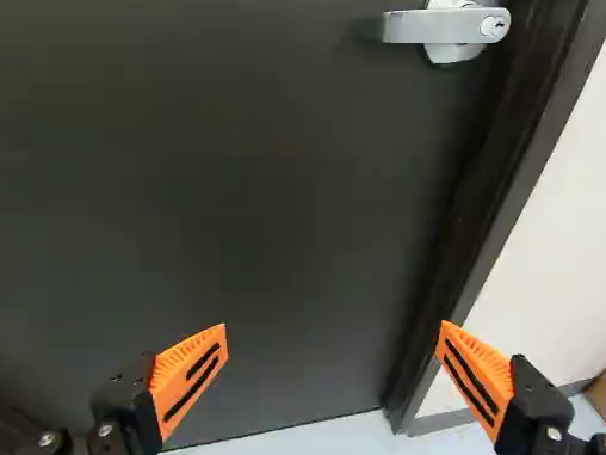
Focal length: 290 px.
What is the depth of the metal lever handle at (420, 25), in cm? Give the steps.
True size ≈ 14.6 cm
Endpoints: (358, 25), (509, 25)
Apparent size = 509 - 358 = 151 px
Distance from the camera = focal length * true size / apparent size = 290 * 14.6 / 151 = 28.0 cm
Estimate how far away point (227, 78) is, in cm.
30.7
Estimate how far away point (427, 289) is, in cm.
56.8
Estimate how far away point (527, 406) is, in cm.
11.1
